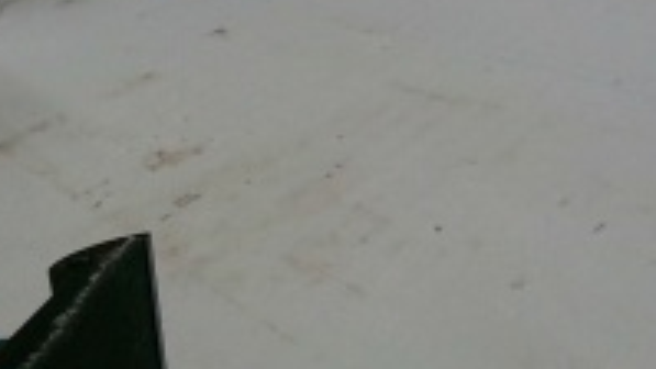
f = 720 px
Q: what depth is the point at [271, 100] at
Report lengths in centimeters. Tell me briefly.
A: The point at [271, 100] has a depth from the camera of 28.5 centimeters.
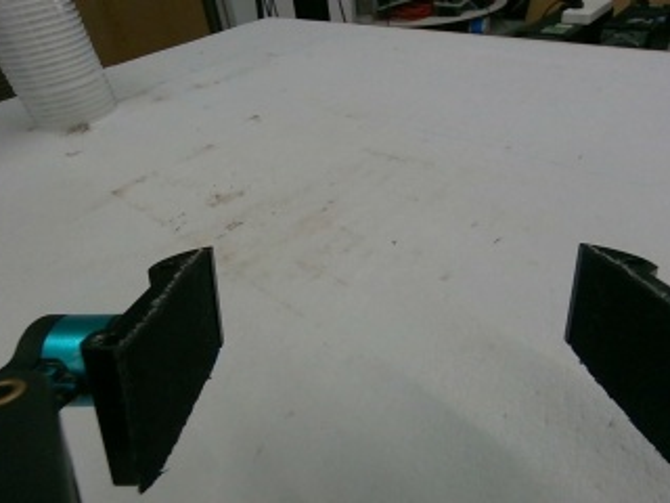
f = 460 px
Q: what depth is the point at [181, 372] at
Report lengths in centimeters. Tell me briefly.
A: The point at [181, 372] has a depth from the camera of 8.4 centimeters.
